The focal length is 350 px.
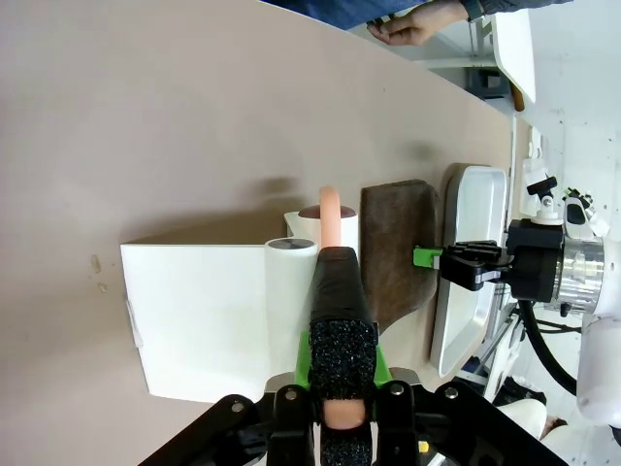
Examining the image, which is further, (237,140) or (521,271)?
(521,271)

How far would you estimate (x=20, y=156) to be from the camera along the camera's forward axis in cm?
13.1

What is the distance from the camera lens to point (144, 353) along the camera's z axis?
0.195 m

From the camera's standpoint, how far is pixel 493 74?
2687 millimetres

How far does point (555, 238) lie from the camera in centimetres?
30.4

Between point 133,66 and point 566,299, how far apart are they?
1.372 feet

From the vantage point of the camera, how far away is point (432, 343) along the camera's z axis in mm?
541

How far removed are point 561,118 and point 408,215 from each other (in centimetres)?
330.0

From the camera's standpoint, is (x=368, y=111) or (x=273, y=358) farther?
(x=368, y=111)

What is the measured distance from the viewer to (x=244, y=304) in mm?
182

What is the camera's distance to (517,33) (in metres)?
0.804

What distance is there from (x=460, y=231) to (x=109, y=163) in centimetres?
53.1

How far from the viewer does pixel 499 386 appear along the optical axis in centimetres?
200.0

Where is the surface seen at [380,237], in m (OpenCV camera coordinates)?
(0.073, -0.001, 0.359)

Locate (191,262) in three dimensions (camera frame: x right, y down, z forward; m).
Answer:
(-0.063, 0.013, 0.180)

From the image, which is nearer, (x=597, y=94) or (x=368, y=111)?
(x=368, y=111)

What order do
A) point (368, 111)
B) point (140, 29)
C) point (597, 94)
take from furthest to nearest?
point (597, 94) > point (368, 111) > point (140, 29)

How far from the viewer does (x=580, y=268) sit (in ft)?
0.916

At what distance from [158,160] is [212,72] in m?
0.067

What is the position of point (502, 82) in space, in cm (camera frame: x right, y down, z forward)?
(173.1, -141.0, 263.8)

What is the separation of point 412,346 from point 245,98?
42.2cm

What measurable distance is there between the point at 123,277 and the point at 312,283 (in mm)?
114

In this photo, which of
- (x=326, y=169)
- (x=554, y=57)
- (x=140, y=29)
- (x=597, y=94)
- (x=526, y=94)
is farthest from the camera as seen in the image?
(x=554, y=57)
